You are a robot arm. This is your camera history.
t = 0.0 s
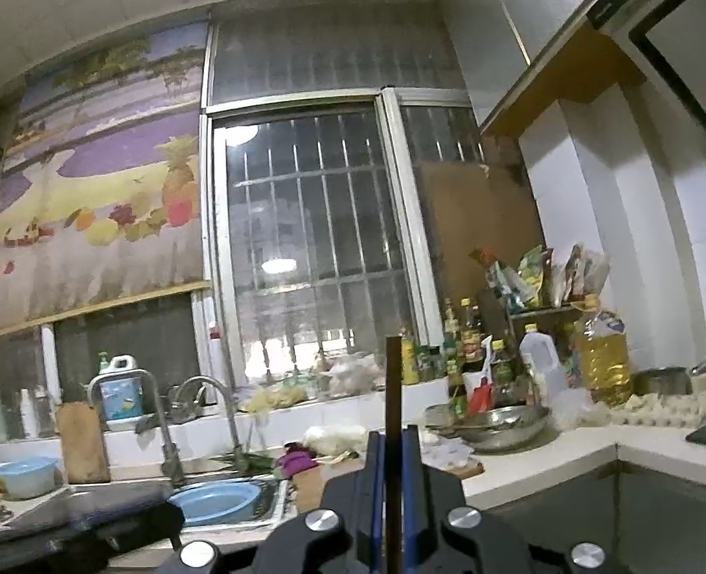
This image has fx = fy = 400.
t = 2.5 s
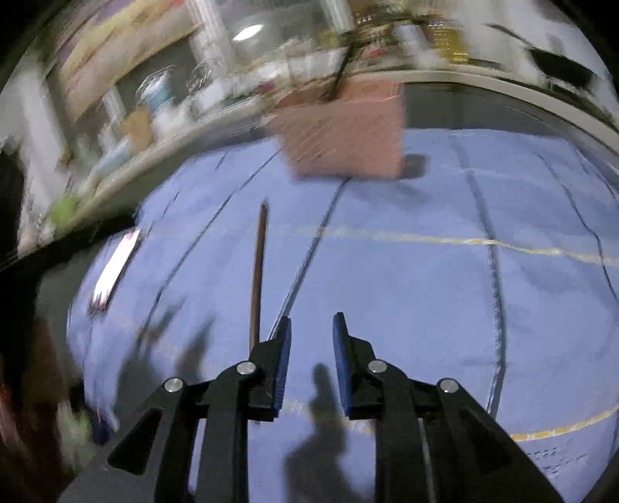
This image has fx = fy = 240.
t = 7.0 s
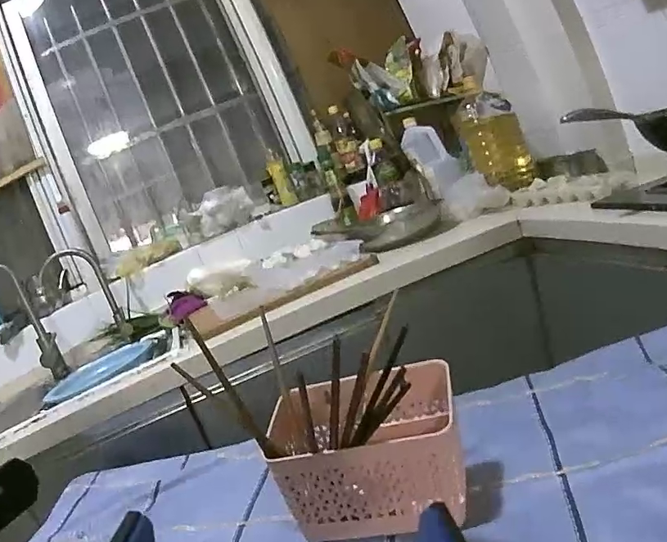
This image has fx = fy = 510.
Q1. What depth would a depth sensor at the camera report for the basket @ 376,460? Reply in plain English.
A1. About 0.373 m.

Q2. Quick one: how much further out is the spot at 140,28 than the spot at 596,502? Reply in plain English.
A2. The spot at 140,28 is 1.148 m farther back.

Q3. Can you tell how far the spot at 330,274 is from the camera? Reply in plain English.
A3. The spot at 330,274 sits about 0.981 m away.

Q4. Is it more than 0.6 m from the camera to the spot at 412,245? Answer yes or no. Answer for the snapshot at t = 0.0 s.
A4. Yes.

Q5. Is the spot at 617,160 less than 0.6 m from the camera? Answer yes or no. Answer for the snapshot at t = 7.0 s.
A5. No.

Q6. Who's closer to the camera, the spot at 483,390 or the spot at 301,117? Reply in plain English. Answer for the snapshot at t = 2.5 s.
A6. The spot at 483,390 is closer.

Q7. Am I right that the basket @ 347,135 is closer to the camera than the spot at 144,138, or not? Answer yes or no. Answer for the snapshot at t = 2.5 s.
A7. Yes.

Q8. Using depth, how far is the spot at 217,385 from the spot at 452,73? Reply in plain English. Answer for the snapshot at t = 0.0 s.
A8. Somewhere around 1.576 m.

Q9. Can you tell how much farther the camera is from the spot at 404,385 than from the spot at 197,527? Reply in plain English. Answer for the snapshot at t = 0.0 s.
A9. 0.562 m behind.

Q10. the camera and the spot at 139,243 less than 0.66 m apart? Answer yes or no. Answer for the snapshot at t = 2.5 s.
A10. Yes.

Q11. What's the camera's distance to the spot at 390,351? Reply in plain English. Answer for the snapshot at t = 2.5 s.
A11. The depth is 0.146 m.

